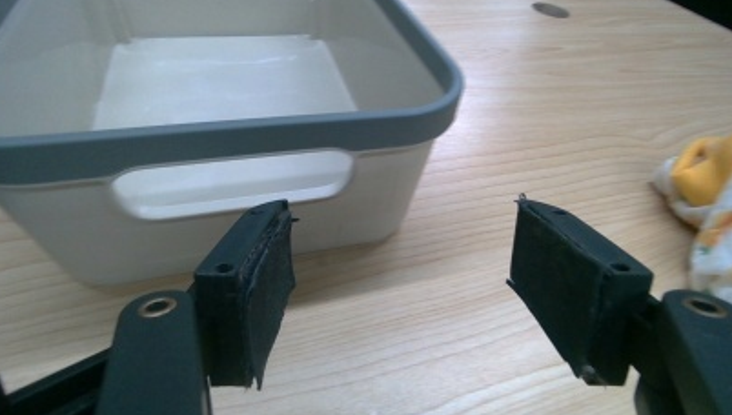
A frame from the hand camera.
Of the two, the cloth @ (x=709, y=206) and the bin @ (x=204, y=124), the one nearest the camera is the bin.
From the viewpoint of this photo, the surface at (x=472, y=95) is 33.9 cm away.
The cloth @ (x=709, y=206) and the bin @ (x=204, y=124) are 27.7 cm apart.
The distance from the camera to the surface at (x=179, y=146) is 12.5 cm.
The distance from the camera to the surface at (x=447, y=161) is 27.5 cm.
